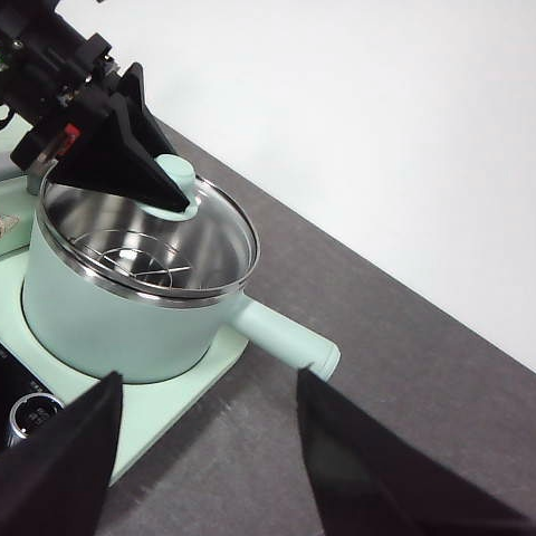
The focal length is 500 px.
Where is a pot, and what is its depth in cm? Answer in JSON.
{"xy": [134, 284], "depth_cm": 29.4}
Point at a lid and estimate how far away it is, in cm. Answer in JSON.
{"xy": [198, 251], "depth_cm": 39.9}
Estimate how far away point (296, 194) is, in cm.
74.4
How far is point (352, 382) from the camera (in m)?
0.515
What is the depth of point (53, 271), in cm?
31.3
